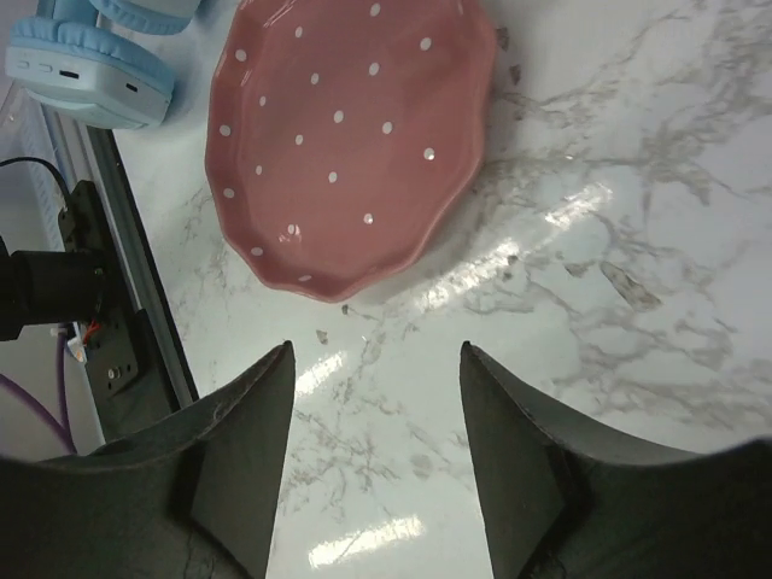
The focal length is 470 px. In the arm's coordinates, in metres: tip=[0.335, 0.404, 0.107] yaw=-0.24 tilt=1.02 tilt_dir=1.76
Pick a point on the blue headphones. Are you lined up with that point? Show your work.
Blue headphones: at (98, 62)
Going straight down, the gripper lands at: (484, 336)
Offset right in the picture ≈ -0.225 m
Offset up in the picture ≈ 0.166 m
Picture right, in the arm's axes = (cos(yaw), sin(yaw)) = (cos(-0.24), sin(-0.24)) = (0.971, -0.238)
Picture up, in the arm's axes = (-sin(yaw), cos(yaw)) = (0.238, 0.971)
Move = offset right × picture right + offset up × picture up = -0.225 × (0.971, -0.238) + 0.166 × (0.238, 0.971) = (-0.179, 0.215) m
Goal = tip + move = (0.335, 0.404) + (-0.179, 0.215) = (0.156, 0.619) m
Length of the move = √((-0.179)² + 0.215²) = 0.280 m
Lined up (within 0.02 m)? 0.280 ≥ 0.02, so no
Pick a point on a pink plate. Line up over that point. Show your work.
Pink plate: at (351, 134)
Going straight down, the gripper lands at: (484, 336)
Offset right in the picture ≈ -0.070 m
Offset up in the picture ≈ 0.106 m
Picture right, in the arm's axes = (cos(yaw), sin(yaw)) = (cos(-0.24), sin(-0.24)) = (0.971, -0.238)
Picture up, in the arm's axes = (-sin(yaw), cos(yaw)) = (0.238, 0.971)
Move = offset right × picture right + offset up × picture up = -0.070 × (0.971, -0.238) + 0.106 × (0.238, 0.971) = (-0.043, 0.120) m
Goal = tip + move = (0.335, 0.404) + (-0.043, 0.120) = (0.292, 0.524) m
Length of the move = √((-0.043)² + 0.120²) = 0.127 m
Already lined up (within 0.02 m)? 0.127 ≥ 0.02, so no
